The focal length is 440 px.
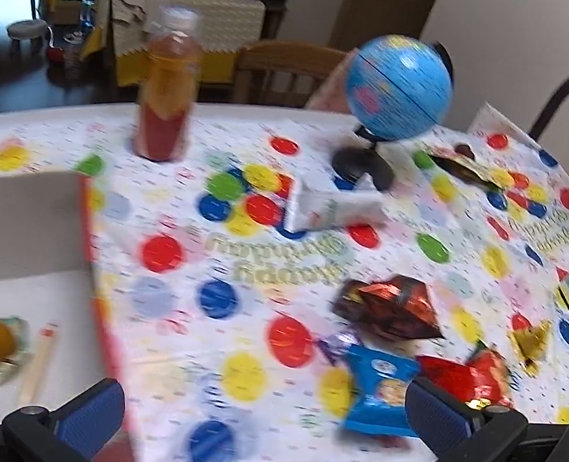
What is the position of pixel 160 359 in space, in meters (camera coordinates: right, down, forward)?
(-0.099, 0.102, 0.330)

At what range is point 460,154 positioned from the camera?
2.415ft

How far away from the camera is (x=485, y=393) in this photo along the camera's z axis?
0.319 meters

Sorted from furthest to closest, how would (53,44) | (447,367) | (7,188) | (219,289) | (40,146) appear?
(53,44) → (40,146) → (219,289) → (447,367) → (7,188)

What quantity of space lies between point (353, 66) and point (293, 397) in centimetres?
40.2

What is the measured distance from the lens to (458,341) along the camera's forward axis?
434 millimetres

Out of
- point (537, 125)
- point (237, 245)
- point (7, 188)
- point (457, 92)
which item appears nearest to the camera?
point (7, 188)

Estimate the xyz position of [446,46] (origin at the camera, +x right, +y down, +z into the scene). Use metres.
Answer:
(0.480, -0.558, 1.158)

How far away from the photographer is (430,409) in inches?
4.42

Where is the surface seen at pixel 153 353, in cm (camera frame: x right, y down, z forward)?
(-10.6, 9.8, 33.2)

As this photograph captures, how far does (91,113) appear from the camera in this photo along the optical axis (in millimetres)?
567

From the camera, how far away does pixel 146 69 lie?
45.3cm

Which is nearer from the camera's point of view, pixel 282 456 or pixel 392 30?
pixel 282 456

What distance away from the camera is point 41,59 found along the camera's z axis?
2278mm

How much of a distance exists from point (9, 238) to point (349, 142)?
1.707 ft

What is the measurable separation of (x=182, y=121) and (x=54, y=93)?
196.4 centimetres

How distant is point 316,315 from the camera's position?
16.08 inches

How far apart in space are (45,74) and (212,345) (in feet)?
8.046

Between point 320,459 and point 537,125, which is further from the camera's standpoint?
point 537,125

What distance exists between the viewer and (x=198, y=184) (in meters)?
0.505

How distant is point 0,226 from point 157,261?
0.507 ft

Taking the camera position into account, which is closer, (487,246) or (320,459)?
(320,459)

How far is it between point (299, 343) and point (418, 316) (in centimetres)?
10.9
